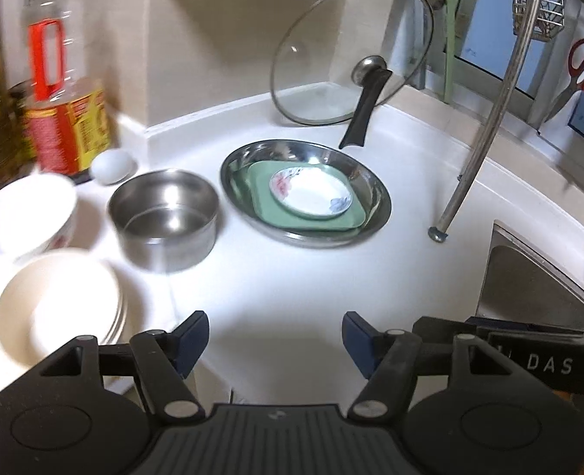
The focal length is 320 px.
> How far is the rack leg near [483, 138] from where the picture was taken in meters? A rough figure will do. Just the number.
0.31
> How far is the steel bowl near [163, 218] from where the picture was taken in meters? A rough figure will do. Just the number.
0.34
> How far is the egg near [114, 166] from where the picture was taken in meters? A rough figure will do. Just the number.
0.35
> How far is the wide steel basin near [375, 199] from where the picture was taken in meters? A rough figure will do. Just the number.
0.40
